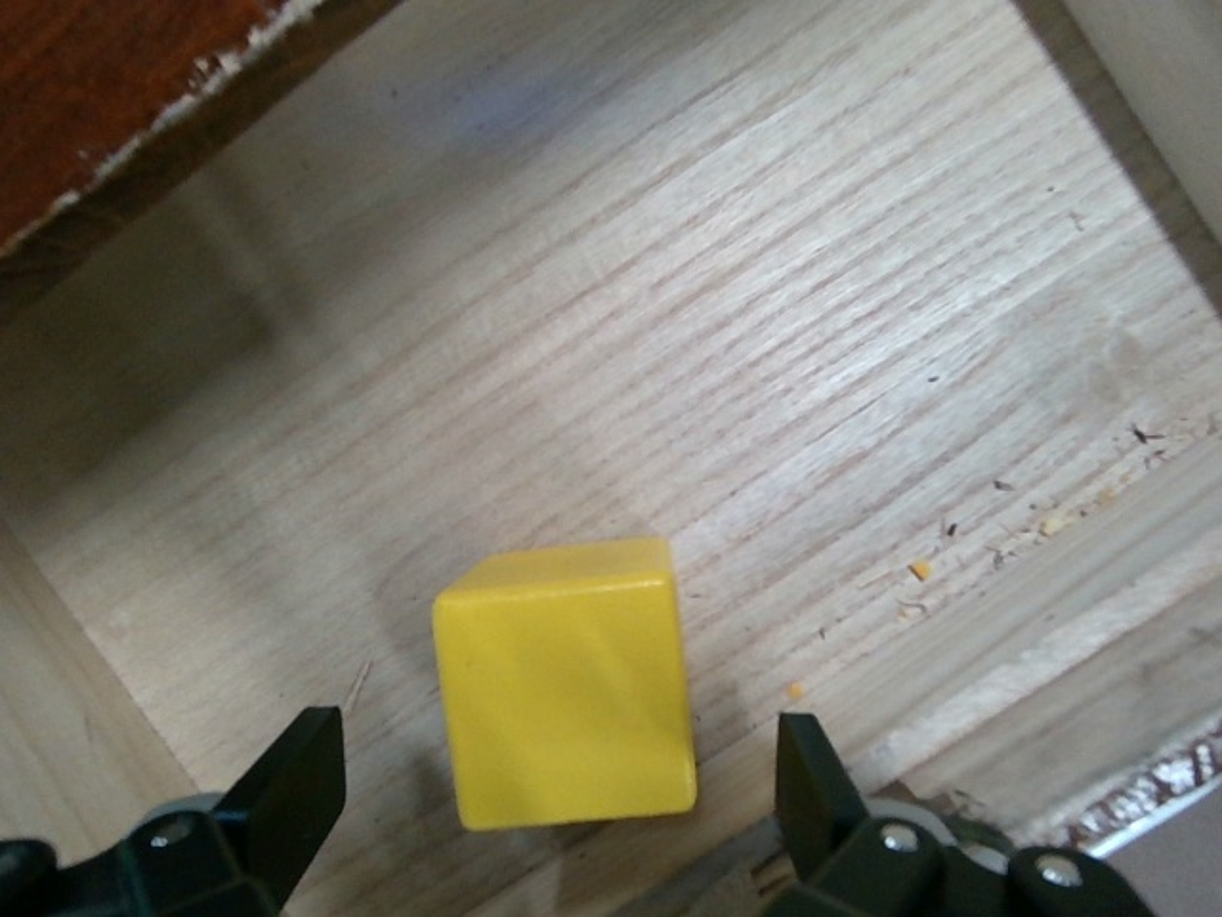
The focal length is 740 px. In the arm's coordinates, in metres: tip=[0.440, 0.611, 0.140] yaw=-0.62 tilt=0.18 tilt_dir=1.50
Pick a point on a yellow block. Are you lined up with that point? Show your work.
Yellow block: pixel (558, 639)
Where the gripper would land: (567, 730)
Error right in the image ≈ 0.002 m
Error up in the image ≈ 0.023 m
Image right, in the arm's axes = (cos(yaw), sin(yaw)) = (cos(-0.62), sin(-0.62)) = (0.814, -0.581)
Image up, in the arm's axes = (-sin(yaw), cos(yaw)) = (0.581, 0.814)
Move = error right × image right + error up × image up = 0.002 × (0.814, -0.581) + 0.023 × (0.581, 0.814) = (0.015, 0.018) m
Goal = tip + move = (0.440, 0.611) + (0.015, 0.018) = (0.455, 0.629) m
Length of the move = √(0.015² + 0.018²) = 0.023 m
Lined up (within 0.02 m)? 0.023 ≥ 0.02, so no
